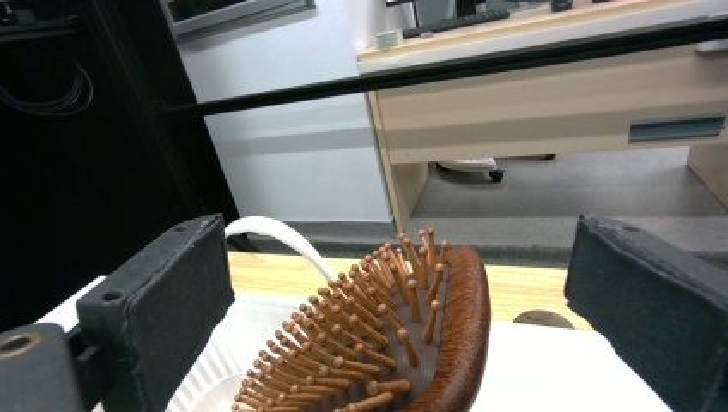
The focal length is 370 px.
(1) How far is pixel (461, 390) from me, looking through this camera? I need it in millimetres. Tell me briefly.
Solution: That's 94 millimeters.
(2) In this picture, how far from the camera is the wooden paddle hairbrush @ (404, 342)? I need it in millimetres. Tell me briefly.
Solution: The camera is 108 millimeters from the wooden paddle hairbrush @ (404, 342).
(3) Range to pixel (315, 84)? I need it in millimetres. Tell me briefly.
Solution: Maybe 1027 millimeters.
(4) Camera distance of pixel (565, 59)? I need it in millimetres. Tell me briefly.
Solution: Roughly 810 millimeters.
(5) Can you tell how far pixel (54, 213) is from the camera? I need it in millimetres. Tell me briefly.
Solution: It's 1183 millimeters away.
